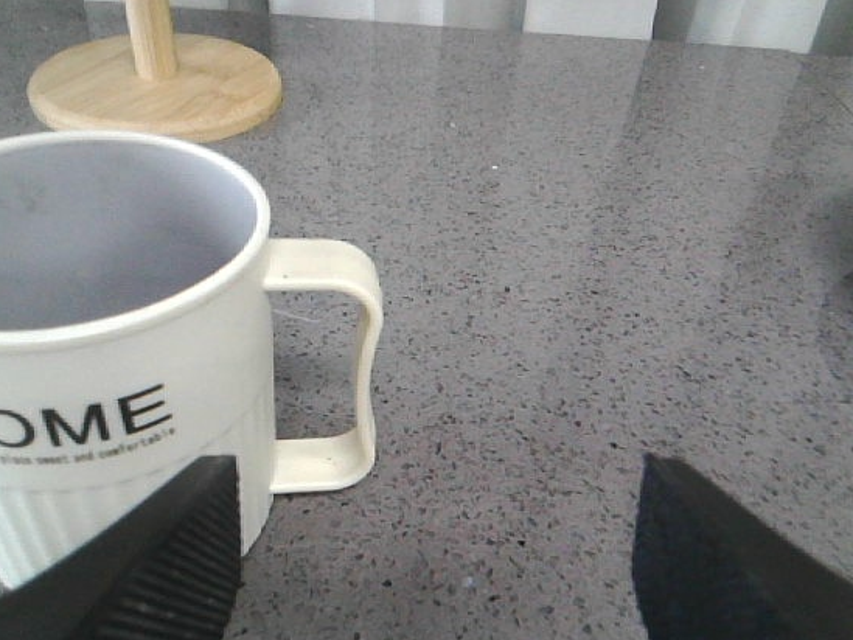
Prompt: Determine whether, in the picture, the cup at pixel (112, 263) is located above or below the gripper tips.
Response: Above.

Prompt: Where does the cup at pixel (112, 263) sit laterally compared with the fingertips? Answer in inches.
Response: Left by 3.6 in.

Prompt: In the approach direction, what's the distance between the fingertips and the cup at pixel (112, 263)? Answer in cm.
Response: 10.5 cm.

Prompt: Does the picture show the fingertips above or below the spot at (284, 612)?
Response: Above.

